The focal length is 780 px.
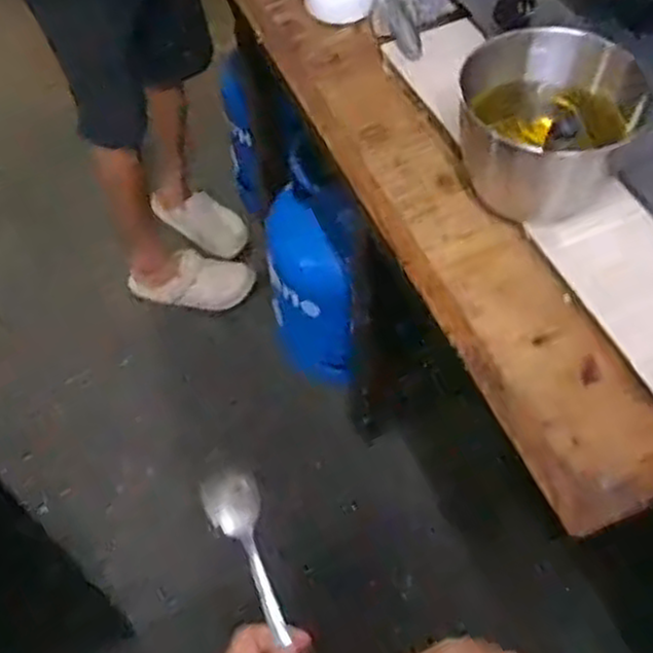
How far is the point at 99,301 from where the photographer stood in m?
2.584

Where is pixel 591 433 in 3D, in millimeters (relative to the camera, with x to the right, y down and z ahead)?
(244, 98, 731)

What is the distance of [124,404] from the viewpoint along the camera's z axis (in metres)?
2.172

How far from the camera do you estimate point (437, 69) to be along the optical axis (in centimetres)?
100.1

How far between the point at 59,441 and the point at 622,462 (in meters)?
1.609

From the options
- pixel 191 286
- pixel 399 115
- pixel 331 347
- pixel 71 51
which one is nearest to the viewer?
pixel 399 115

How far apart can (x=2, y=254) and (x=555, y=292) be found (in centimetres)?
210.4

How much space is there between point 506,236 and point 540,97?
0.159 m

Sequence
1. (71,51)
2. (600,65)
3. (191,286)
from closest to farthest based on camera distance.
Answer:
1. (600,65)
2. (71,51)
3. (191,286)

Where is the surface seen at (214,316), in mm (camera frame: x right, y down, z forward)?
(-259, -25, 1796)

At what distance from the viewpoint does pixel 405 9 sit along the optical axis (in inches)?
42.97

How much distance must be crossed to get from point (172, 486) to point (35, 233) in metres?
1.113

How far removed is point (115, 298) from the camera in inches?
102.59

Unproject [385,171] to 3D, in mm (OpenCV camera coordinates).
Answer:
(70, -188, 933)

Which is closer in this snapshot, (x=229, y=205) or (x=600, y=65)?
(x=600, y=65)

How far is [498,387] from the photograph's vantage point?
2.505 feet

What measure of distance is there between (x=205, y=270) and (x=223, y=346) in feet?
0.606

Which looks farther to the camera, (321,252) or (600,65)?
(321,252)

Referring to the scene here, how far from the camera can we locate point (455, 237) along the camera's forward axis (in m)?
0.874

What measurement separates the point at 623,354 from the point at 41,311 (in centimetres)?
214.8

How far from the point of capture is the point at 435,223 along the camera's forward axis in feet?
2.910

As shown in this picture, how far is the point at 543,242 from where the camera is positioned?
84.8 cm

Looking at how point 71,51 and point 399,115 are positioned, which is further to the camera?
point 71,51
